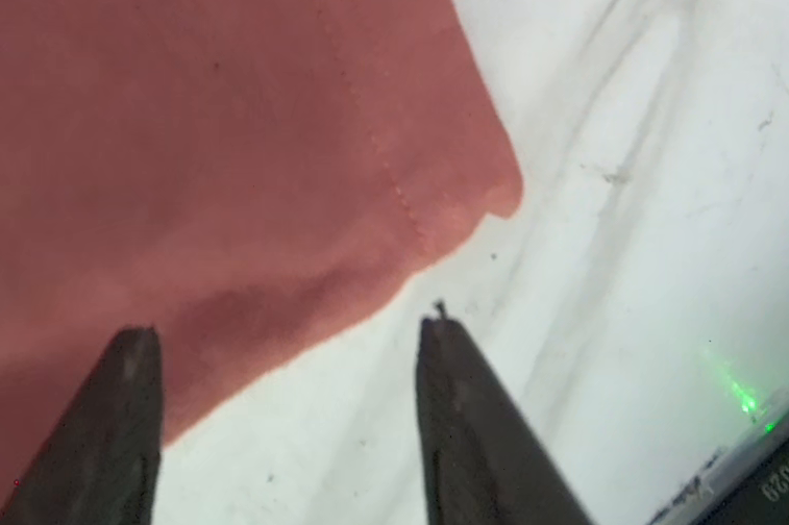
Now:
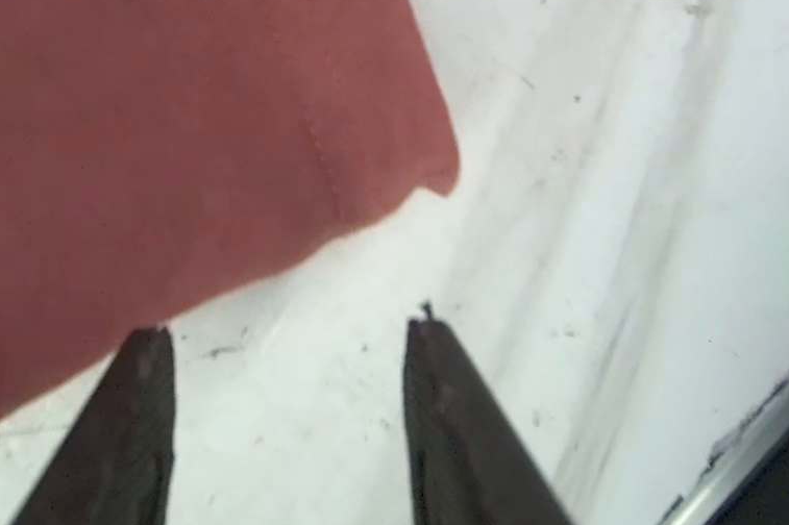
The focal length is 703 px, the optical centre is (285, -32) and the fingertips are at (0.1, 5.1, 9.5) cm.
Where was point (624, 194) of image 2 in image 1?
[530, 342]
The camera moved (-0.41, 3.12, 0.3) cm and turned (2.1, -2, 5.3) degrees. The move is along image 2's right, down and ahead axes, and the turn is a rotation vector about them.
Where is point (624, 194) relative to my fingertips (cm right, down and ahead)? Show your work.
Match in image 1: (530, 342)
Lens distortion: small, but non-square pixels can throw off triangulation
Estimated depth ≈ 14.1 cm
Right of the camera ≈ 6.8 cm
Down from the camera ≈ 4.2 cm
From the fingertips = (right, down, depth) - fingertips = (6.8, 4.2, 14.1) - (0.1, 5.1, 9.5) = (6.7, -0.9, 4.6) cm
Between the fingers? no
